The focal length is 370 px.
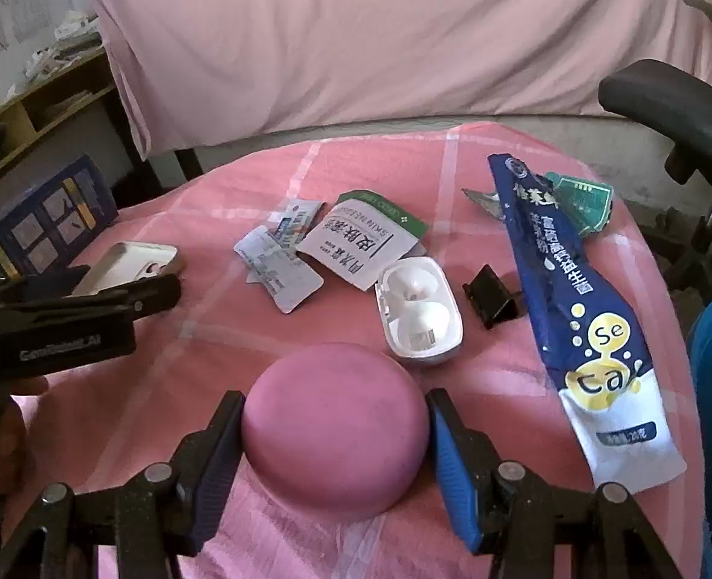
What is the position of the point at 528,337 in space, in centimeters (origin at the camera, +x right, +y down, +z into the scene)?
(6.5, 1.7, 12.8)

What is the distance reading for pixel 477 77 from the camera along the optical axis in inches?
32.36

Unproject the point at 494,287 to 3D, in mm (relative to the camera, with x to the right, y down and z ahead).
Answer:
(55, -1, 141)

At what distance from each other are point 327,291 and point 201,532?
4.73 inches

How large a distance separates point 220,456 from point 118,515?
3.2 cm

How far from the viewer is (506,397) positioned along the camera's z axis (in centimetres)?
11.2

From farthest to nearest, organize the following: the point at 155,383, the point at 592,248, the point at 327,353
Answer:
the point at 592,248 > the point at 155,383 > the point at 327,353

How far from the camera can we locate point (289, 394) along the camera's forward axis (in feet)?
0.330

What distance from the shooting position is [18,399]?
5.63 inches

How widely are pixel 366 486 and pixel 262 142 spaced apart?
1288 millimetres

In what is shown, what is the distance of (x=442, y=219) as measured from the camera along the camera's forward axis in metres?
0.198

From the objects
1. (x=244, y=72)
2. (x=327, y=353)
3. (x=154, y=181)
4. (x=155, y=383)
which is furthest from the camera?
(x=154, y=181)

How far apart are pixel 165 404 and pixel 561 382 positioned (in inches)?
5.74

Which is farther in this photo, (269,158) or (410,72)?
(410,72)

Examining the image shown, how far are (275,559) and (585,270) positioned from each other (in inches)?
5.92

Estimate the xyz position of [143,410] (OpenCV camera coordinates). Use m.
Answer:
(-0.087, 0.050, 0.129)

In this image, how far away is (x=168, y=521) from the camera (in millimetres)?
57

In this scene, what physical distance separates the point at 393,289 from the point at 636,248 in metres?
0.143

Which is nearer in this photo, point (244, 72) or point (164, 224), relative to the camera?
point (164, 224)

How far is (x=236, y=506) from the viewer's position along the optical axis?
0.097 m

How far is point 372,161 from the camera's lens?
25.1 centimetres

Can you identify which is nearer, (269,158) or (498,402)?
(498,402)

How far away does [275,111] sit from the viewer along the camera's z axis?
41.38 inches
